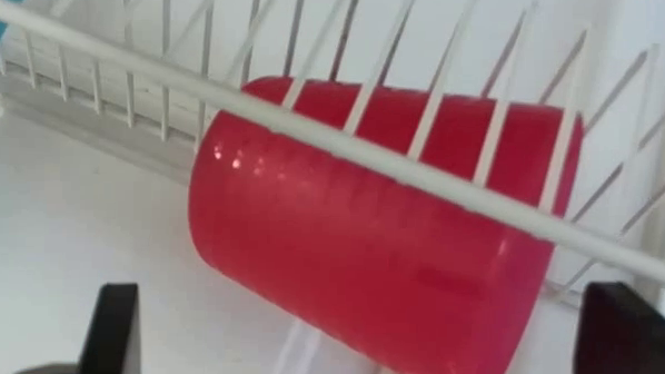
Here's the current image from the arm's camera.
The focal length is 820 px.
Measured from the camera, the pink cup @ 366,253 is 18.8 centimetres away.
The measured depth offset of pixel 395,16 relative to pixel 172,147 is 6.9 centimetres.
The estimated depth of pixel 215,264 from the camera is 21.9 centimetres.
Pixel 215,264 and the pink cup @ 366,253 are 5.0 centimetres apart.
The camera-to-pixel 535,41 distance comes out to 37.0 centimetres.
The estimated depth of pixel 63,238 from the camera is 27.2 centimetres.
